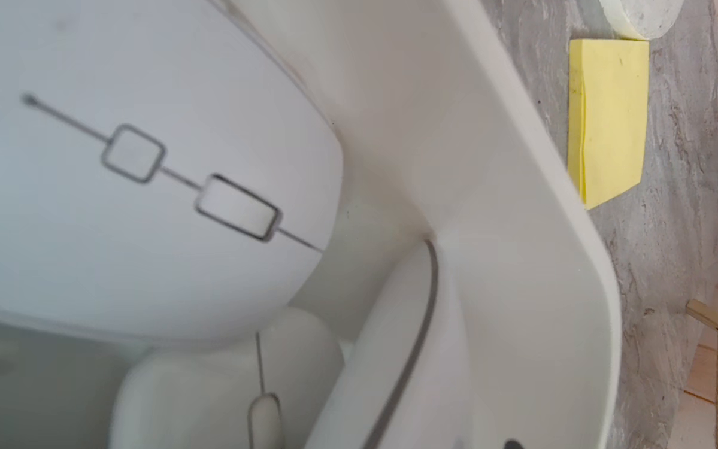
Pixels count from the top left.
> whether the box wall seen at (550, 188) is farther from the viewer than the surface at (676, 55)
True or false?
False
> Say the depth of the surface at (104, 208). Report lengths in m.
0.067 metres
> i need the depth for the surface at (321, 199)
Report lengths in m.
0.093 metres
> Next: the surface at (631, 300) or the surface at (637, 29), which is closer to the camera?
The surface at (637, 29)
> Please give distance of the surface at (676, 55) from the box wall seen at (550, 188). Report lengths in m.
0.283 metres
